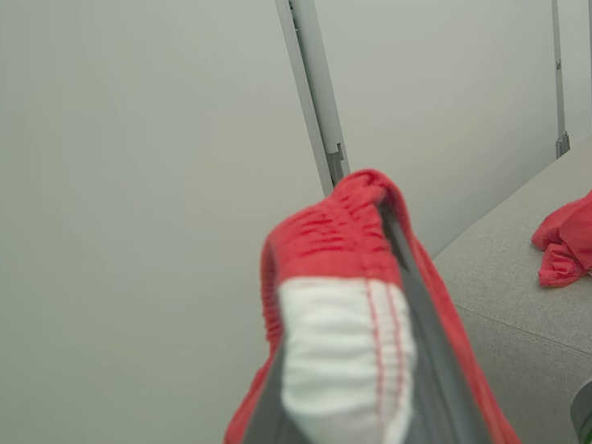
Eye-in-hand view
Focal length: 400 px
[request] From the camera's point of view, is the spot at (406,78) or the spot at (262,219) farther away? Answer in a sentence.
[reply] When the spot at (262,219) and the spot at (406,78) are compared by camera distance, the farther is the spot at (406,78).
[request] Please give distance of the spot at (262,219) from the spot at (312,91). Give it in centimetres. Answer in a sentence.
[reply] A string stretched from the spot at (262,219) to the spot at (312,91) would measure 24.7cm.
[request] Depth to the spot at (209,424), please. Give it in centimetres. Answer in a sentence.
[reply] From the lens, the spot at (209,424) is about 69.9cm away.
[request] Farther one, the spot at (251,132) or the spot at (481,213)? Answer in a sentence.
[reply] Seen from the camera, of the spot at (251,132) and the spot at (481,213) the further one is the spot at (481,213).
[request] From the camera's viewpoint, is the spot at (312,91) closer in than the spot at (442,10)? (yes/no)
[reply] yes
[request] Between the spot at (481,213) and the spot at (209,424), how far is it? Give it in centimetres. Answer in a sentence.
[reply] The segment joining the spot at (209,424) and the spot at (481,213) has a length of 85.5cm.
